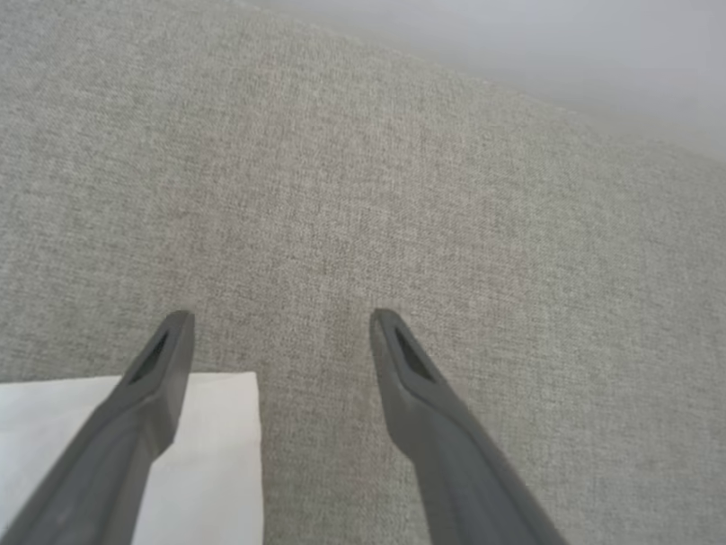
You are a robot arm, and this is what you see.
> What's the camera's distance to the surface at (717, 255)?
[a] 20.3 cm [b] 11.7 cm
a
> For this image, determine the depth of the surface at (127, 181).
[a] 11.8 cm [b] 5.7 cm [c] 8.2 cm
a
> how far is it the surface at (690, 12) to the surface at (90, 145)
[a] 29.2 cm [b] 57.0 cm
a
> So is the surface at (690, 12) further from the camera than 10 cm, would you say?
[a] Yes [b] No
a
